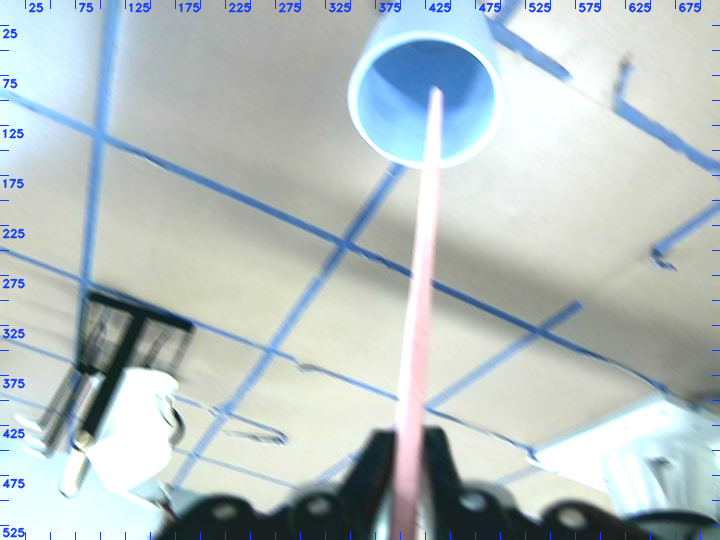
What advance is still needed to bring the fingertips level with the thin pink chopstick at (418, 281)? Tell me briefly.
Something like 1.2 in.
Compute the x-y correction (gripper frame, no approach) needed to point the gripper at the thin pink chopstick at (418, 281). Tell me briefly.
0.3 in right and 2.1 in up in the gripper frame.
